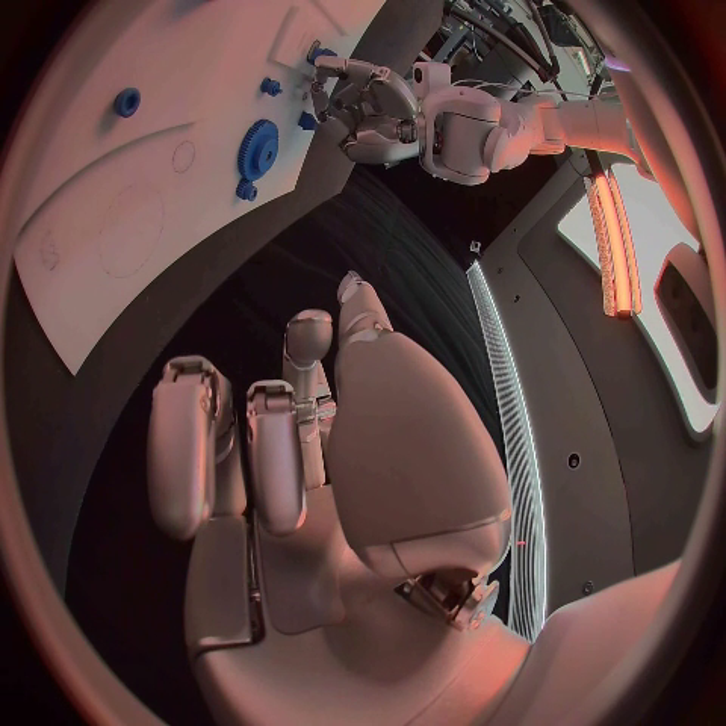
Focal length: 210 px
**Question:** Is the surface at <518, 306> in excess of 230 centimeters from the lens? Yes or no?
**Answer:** No.

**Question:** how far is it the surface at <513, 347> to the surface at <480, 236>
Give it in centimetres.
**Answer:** Taking depth into account, the surface at <513, 347> and the surface at <480, 236> are 163 centimeters apart.

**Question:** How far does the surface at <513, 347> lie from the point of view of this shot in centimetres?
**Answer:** The distance between the camera and the surface at <513, 347> comes out to 142 centimeters.

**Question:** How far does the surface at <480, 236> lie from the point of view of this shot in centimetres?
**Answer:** The surface at <480, 236> is at a depth of 233 centimeters.

